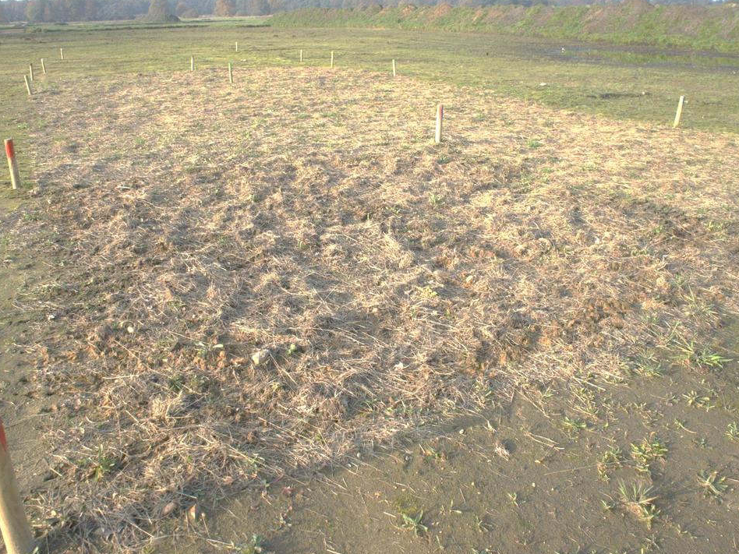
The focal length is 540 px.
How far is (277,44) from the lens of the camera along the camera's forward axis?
138 ft

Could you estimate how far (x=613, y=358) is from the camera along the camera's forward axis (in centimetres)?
453

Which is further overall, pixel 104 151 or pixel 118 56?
pixel 118 56

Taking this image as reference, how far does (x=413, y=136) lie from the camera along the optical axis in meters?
11.6

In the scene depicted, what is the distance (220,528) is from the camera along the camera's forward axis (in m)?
2.96

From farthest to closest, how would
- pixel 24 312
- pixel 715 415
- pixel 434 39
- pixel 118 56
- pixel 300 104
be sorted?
pixel 434 39 > pixel 118 56 > pixel 300 104 > pixel 24 312 > pixel 715 415

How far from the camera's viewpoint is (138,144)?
1081 cm

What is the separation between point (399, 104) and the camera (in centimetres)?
1606

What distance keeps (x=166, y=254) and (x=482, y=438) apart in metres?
4.05

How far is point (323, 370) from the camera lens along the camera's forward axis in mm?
4196

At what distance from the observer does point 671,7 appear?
47679mm

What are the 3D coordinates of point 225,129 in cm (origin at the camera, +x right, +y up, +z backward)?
(-327, 335, -1226)

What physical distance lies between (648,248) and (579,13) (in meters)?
57.0

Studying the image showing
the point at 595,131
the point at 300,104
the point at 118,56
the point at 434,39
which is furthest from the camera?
the point at 434,39

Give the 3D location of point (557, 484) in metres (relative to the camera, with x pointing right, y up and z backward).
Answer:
(1.14, -1.26, -3.34)

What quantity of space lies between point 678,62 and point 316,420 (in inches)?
1319

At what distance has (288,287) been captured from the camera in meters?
5.44

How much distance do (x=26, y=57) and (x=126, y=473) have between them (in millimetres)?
36130

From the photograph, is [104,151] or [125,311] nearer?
[125,311]

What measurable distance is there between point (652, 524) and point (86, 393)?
3.74 meters

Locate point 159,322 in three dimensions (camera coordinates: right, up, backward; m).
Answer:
(-1.84, -0.40, -4.73)

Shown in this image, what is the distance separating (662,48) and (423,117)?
33.7m

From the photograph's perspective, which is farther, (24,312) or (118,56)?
(118,56)
